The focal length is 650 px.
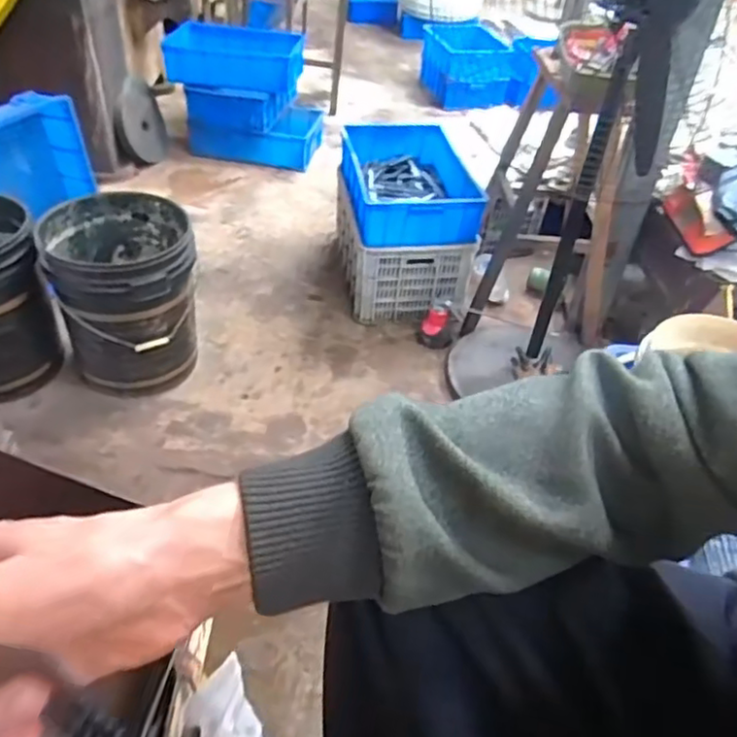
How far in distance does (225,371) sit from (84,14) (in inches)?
62.04

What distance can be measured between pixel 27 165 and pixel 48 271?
2.273 ft

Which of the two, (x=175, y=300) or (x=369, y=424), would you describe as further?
(x=175, y=300)

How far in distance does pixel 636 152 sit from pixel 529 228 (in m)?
0.730

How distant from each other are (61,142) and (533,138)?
157.4 cm

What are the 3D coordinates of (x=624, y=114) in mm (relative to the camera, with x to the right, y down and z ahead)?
(594, -590, 1477)

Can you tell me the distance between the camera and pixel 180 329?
171.7 centimetres

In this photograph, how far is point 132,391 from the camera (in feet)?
5.717

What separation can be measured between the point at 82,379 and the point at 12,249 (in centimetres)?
36.8

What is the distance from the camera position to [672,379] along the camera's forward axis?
0.313 m

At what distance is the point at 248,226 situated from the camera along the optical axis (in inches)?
99.09

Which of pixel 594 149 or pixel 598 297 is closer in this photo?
pixel 594 149

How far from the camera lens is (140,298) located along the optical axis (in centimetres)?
154.0

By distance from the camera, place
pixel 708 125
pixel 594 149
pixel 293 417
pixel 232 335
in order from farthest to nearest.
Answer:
pixel 708 125
pixel 232 335
pixel 293 417
pixel 594 149

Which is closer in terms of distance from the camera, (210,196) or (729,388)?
(729,388)

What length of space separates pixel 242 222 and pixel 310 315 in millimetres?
653

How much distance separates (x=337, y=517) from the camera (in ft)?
0.961

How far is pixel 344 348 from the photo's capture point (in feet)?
6.624

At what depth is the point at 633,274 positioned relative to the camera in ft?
7.789

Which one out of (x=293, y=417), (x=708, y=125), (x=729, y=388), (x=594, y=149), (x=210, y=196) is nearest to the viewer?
(x=729, y=388)

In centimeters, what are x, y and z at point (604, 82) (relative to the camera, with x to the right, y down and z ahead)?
(54.9, -66.6, 148.0)

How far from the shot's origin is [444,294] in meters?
2.063

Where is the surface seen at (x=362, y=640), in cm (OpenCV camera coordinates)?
(-0.3, 16.3, 39.6)
